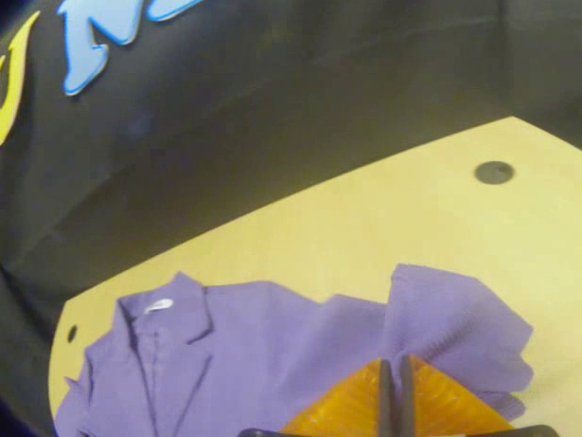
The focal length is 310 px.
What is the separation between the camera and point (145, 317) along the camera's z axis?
39.0cm

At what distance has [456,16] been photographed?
0.32 meters

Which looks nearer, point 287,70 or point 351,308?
point 351,308

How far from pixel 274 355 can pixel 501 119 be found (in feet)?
1.76

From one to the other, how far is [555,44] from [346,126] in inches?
16.11

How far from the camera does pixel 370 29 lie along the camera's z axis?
0.35m

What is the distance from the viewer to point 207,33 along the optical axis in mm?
345

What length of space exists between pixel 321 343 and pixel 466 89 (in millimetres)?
476

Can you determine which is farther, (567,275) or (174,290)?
(174,290)

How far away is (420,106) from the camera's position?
0.43 metres

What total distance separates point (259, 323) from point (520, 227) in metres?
0.28

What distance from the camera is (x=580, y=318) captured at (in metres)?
0.14

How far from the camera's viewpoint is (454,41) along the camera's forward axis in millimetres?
349

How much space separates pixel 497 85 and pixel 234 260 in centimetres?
53.0

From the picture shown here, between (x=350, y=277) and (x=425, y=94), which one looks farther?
(x=425, y=94)

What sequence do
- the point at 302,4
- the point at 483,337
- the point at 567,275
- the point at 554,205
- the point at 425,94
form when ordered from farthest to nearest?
the point at 425,94, the point at 302,4, the point at 554,205, the point at 567,275, the point at 483,337

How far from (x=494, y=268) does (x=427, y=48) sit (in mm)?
379

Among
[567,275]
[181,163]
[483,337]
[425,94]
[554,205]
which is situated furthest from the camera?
[181,163]

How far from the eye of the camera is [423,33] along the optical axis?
348mm

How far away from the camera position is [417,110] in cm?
43.3

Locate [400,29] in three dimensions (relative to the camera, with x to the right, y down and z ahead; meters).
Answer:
(0.131, -0.317, 0.347)

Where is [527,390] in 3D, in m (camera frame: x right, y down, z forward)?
(0.143, 0.134, 0.125)

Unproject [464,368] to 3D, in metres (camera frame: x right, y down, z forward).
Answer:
(0.083, 0.091, 0.122)
